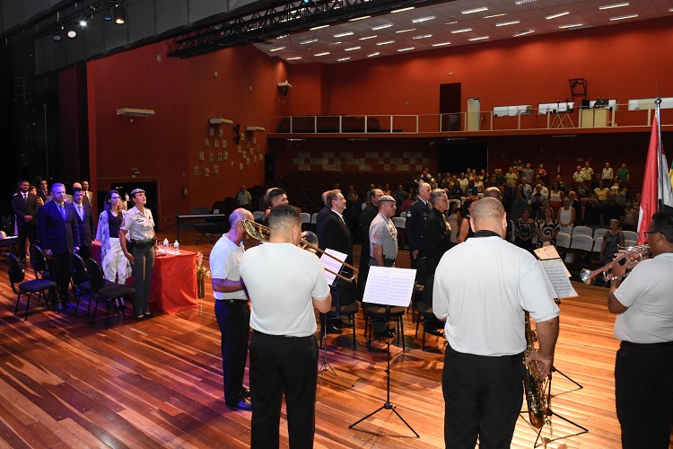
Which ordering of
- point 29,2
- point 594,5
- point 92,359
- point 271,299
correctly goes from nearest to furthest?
point 271,299 < point 92,359 < point 29,2 < point 594,5

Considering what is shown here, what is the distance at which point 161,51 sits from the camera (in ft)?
49.7

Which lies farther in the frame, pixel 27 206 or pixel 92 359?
pixel 27 206

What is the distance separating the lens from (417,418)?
3.95 m

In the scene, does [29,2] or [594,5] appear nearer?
[29,2]

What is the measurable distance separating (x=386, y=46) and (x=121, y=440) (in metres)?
19.9

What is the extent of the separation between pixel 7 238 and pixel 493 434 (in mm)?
8787

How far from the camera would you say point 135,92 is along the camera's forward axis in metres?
14.5

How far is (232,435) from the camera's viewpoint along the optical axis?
3705 mm

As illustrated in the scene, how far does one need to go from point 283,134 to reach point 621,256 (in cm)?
1901

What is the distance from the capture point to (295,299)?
266 centimetres

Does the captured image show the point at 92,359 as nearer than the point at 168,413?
No

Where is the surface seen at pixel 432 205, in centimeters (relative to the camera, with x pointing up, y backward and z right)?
(23, -634, 112)

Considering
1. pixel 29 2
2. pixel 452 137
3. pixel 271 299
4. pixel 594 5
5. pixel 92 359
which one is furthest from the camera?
pixel 452 137

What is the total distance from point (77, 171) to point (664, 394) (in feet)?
42.8

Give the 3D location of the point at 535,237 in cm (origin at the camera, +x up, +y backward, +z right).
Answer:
(-24, -980, 359)

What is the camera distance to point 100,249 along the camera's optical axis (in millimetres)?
7484

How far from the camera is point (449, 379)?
2541 millimetres

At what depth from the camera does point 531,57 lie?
2008cm

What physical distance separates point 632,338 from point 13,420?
13.5ft

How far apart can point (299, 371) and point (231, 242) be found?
134 cm

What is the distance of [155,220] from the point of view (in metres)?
15.1

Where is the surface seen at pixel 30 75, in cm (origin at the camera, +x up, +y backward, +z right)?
(354, -1292, -729)
